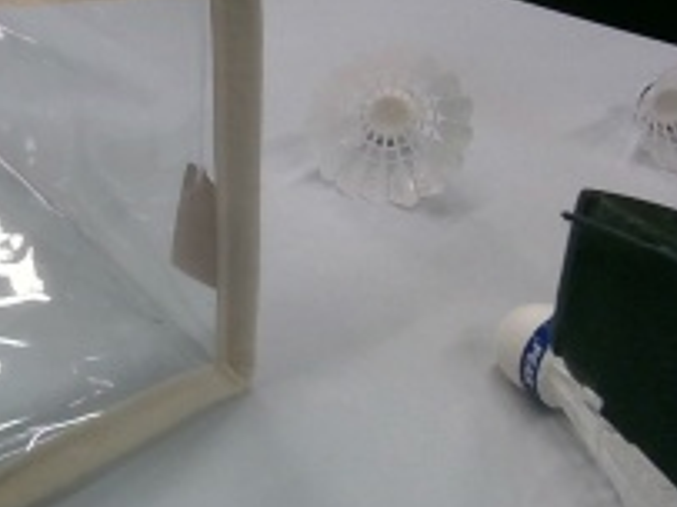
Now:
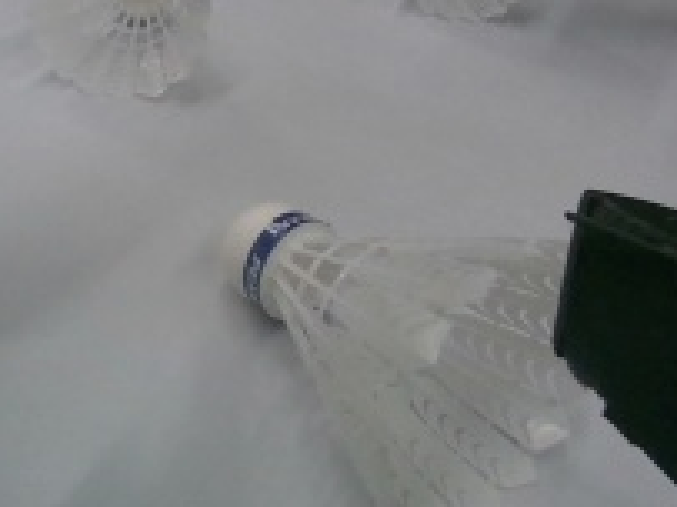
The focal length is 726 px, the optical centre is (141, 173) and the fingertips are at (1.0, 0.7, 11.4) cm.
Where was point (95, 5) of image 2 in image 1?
[349, 121]
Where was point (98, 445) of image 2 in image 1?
[394, 477]
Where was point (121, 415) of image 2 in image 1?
[412, 457]
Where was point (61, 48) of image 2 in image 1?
[327, 153]
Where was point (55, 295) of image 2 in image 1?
[341, 351]
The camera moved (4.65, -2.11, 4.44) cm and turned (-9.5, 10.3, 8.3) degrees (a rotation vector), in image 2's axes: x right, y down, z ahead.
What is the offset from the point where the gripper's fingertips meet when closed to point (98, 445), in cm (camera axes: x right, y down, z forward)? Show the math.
Same point in image 1: (394, 477)
Lens distortion: small
With the camera's turn undone = (394, 477) rotated by (9.5, -10.3, -8.3) degrees = (275, 307)
Disparity in x = 275 - 98 = 177 px
Pixels from centre = 275 - 141 = 134 px
Depth = (focal length × move right - pixels from centre × move ahead) / disparity = (726 × 4.65 - 134 × 4.44) / 177 = (3375.9 - 594.96) / 177 = 2780.94 / 177 = 15.7 cm
Right of the camera = (x - centre x) × depth / focal length = (98 - 141) × 15.7 / 726 = -0.9 cm
Down from the camera = (y - centre y) × depth / focal length = (445 - 173) × 15.7 / 726 = 5.9 cm
From the fingertips = (right, down, depth) - fingertips = (-0.9, 5.9, 15.7) - (1.0, 0.7, 11.4) = (-1.9, 5.2, 4.3) cm
Between the fingers? no
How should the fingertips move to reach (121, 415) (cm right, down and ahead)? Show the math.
Same point in image 1: (412, 457)
Lens distortion: small
With the camera's turn undone = (412, 457) rotated by (9.5, -10.3, -8.3) degrees = (289, 287)
Disparity in x = 289 - 121 = 168 px
Pixels from centre = 289 - 141 = 148 px
Depth = (focal length × move right - pixels from centre × move ahead) / disparity = (726 × 4.65 - 148 × 4.44) / 168 = (3375.9 - 657.12) / 168 = 2718.78 / 168 = 16.2 cm
Right of the camera = (x - centre x) × depth / focal length = (121 - 141) × 16.2 / 726 = -0.4 cm
Down from the camera = (y - centre y) × depth / focal length = (415 - 173) × 16.2 / 726 = 5.4 cm
From the fingertips = (right, down, depth) - fingertips = (-0.4, 5.4, 16.2) - (1.0, 0.7, 11.4) = (-1.4, 4.7, 4.8) cm
Between the fingers? no
